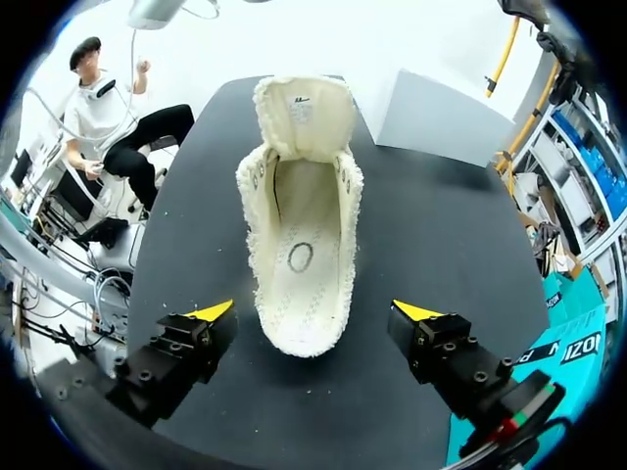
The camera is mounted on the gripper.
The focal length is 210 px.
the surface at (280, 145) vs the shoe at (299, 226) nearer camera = the surface at (280, 145)
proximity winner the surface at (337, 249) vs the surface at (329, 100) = the surface at (329, 100)
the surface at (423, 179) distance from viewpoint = 28.3 centimeters
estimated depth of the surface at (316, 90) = 14.6 centimeters
